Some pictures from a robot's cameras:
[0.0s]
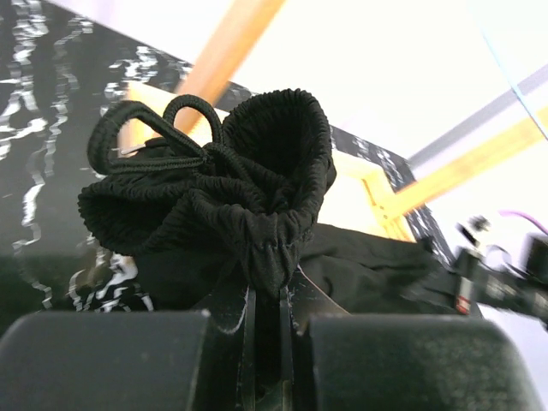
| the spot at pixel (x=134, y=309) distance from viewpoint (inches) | 13.5 |
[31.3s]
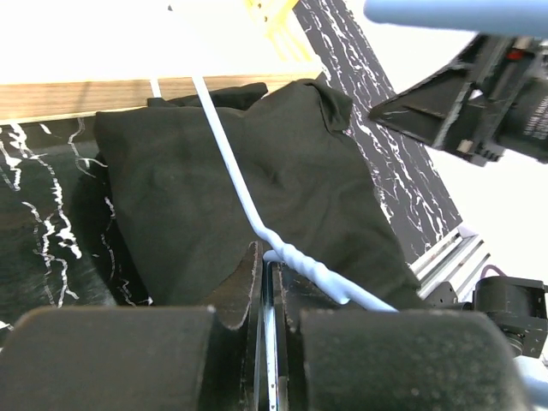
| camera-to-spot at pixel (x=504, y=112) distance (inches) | 9.7 |
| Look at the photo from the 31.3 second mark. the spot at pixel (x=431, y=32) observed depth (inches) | 25.4 |
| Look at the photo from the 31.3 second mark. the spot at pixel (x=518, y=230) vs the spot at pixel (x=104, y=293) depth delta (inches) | 14.3 |
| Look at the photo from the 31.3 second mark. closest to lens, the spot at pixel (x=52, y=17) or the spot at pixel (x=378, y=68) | spot at pixel (x=52, y=17) |
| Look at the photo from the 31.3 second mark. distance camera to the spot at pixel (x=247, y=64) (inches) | 15.1 |
